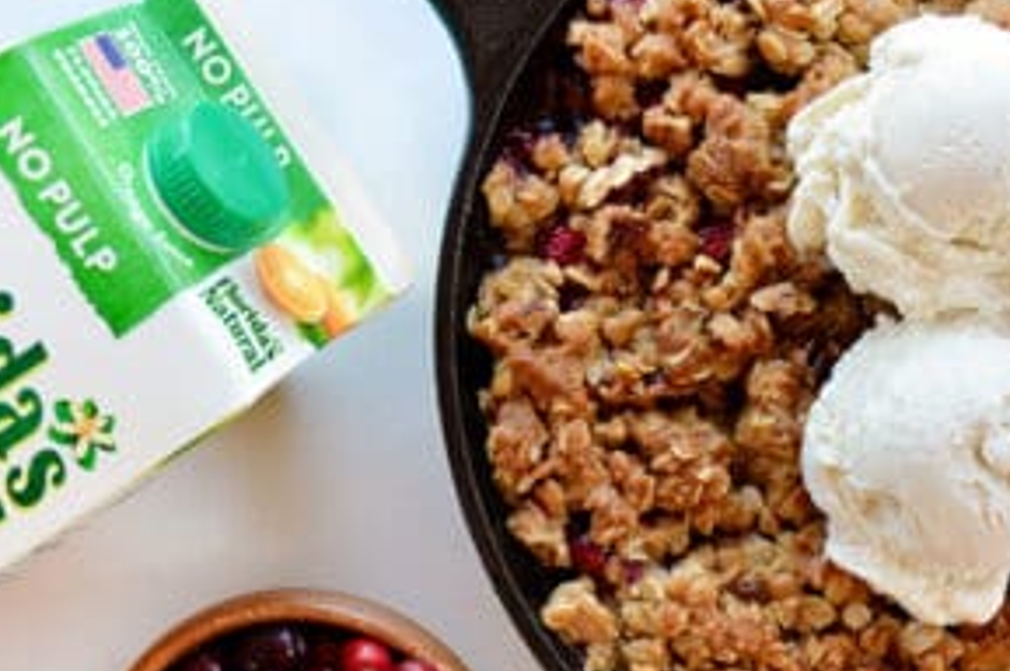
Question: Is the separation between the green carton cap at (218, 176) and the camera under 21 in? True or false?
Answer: False.

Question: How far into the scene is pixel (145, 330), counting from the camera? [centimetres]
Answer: Approximately 75.4 cm.

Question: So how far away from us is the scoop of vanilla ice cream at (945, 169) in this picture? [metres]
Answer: Approximately 0.727 m.

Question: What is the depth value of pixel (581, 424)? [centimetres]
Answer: Approximately 76.8 cm.

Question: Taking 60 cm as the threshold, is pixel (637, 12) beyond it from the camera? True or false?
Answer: True.

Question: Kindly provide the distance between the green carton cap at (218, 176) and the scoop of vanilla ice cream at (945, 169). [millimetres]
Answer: Approximately 168 mm.

